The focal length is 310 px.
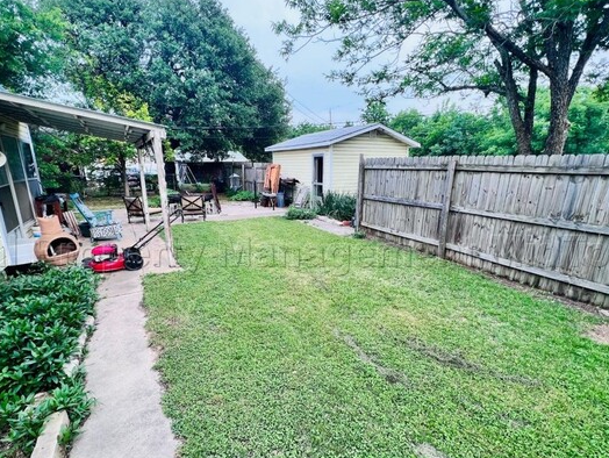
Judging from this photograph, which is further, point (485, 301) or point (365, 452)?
point (485, 301)

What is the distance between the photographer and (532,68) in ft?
26.5

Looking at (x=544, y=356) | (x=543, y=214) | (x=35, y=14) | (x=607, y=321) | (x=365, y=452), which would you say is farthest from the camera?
(x=35, y=14)

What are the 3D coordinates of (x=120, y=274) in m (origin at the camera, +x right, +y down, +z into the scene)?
(-3.12, 0.80, 5.06)

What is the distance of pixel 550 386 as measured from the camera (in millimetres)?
2418

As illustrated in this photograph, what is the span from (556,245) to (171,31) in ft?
64.3

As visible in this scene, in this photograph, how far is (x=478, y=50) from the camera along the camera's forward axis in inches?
344

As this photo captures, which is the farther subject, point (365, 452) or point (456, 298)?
point (456, 298)

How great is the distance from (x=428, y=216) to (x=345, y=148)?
19.1 ft

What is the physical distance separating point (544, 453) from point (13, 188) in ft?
29.5

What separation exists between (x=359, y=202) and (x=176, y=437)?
22.5 ft

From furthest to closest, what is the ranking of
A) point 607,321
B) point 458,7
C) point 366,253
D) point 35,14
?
point 35,14
point 458,7
point 366,253
point 607,321

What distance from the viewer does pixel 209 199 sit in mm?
12581

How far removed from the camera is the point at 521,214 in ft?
15.1

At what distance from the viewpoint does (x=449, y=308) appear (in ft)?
12.6

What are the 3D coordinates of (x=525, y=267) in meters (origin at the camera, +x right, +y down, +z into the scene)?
(3.25, 0.59, 4.52)

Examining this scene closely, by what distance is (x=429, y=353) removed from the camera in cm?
285

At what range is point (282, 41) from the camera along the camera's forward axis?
938 centimetres

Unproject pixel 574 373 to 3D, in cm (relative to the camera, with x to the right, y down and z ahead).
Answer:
(232, 125, 258)

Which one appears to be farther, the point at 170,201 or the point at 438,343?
the point at 170,201

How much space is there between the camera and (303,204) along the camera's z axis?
495 inches

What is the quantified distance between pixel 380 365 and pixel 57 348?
2.87 meters

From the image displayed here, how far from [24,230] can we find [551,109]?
12351mm
